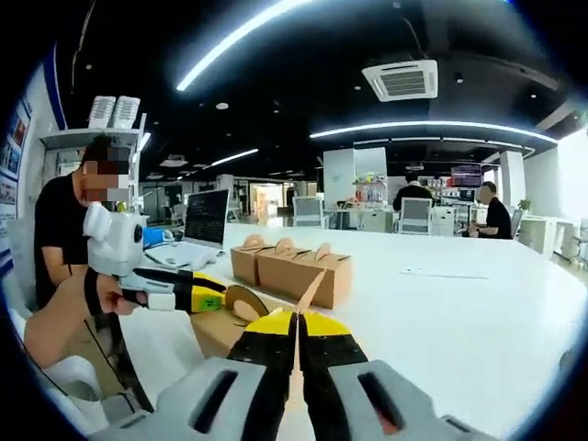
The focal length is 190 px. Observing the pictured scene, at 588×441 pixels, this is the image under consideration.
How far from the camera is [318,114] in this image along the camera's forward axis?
3374 mm

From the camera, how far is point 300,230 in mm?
1271

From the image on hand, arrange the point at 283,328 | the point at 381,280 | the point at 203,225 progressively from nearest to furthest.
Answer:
the point at 283,328 < the point at 381,280 < the point at 203,225

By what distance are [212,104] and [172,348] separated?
359.6 cm

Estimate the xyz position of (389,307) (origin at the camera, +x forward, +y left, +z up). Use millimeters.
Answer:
(319, -177, -166)

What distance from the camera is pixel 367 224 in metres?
3.09

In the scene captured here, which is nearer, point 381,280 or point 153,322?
point 153,322

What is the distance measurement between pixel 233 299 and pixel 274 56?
2.65m

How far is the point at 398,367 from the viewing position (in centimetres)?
16.9

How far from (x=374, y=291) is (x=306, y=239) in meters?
0.61

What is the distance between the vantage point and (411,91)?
1.84 meters

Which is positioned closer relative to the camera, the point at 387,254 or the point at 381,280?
the point at 381,280

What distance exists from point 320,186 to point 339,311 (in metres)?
5.45

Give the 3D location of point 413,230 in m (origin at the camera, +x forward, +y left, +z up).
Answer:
(2.327, -1.607, -0.116)

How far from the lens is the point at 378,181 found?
3.72 m

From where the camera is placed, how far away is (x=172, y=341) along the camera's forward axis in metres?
0.21

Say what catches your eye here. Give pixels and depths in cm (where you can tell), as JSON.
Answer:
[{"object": "person", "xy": [60, 231]}, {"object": "box", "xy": [220, 331], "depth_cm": 16.4}, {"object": "laptop", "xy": [207, 215], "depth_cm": 79.0}]

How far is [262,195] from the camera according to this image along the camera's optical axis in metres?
5.32
